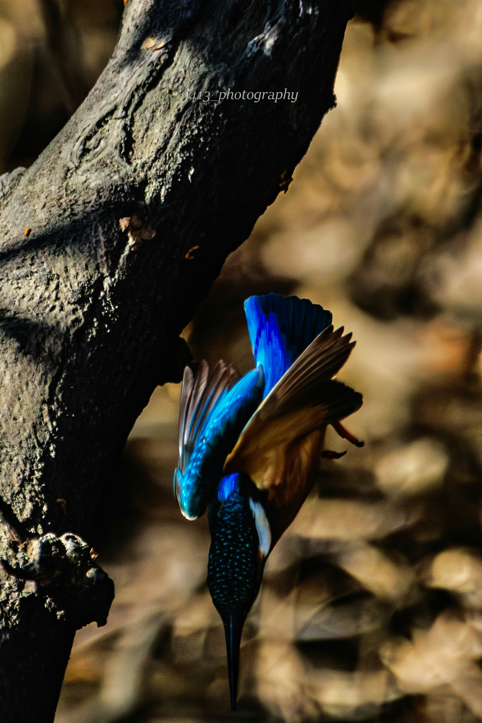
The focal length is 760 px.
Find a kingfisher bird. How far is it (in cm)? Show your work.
Location: (258, 444)
Endpoints: (232, 707), (295, 296)
Apparent span = sqrt((295 - 232)**2 + (707 - 296)**2) = 416 px
Real span ~ 16.0 cm
Depth = focal length * real span / apparent span = 760 * 16.0 / 416 = 29.2 cm
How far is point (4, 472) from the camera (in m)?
0.273
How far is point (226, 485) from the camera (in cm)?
28.6
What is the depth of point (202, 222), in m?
0.315
